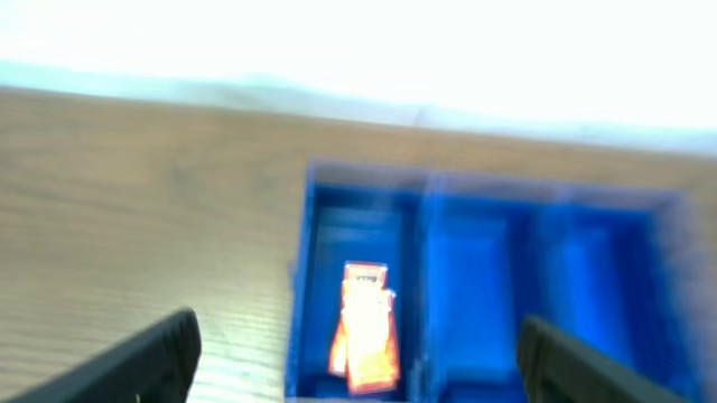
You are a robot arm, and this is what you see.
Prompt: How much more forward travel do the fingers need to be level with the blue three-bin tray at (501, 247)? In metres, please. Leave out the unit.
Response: 0.236

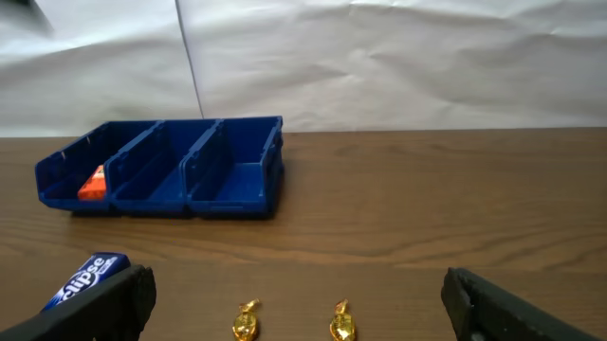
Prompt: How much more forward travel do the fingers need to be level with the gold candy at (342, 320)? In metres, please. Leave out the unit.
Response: 0.097

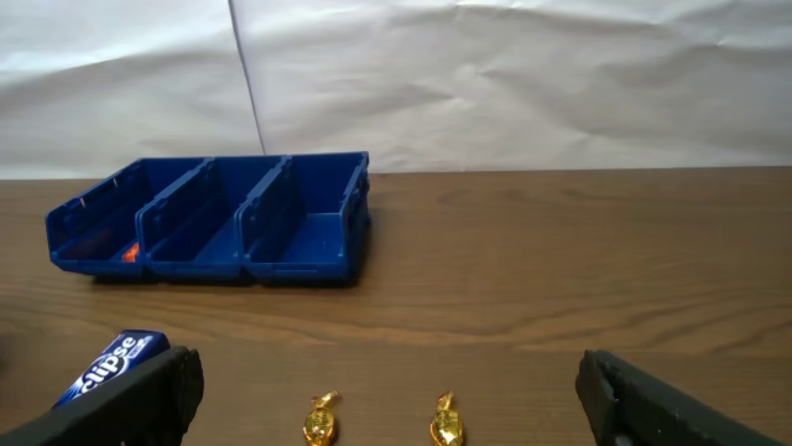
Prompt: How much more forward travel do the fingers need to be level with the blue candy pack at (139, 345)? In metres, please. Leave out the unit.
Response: 0.148

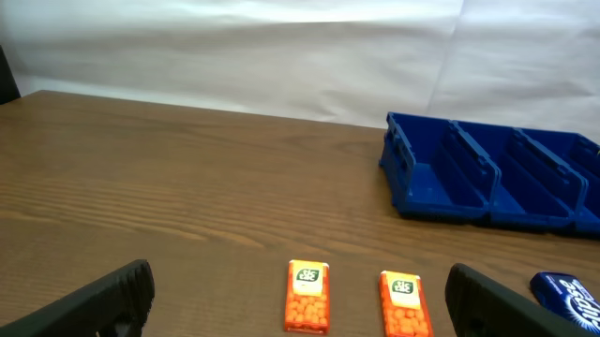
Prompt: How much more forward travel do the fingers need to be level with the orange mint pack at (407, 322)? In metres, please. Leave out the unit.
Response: 0.101

